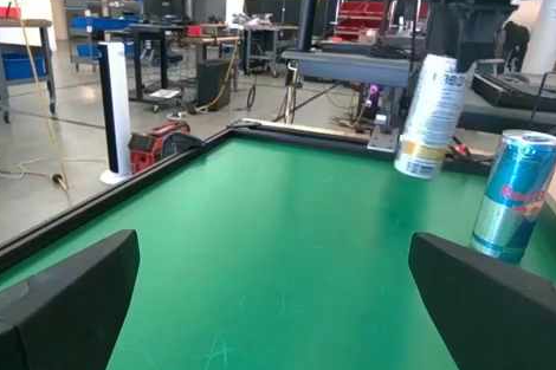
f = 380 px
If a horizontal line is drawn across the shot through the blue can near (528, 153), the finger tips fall below it.
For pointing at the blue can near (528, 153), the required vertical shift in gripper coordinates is down.
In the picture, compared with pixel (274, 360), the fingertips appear higher.
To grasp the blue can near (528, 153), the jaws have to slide right.
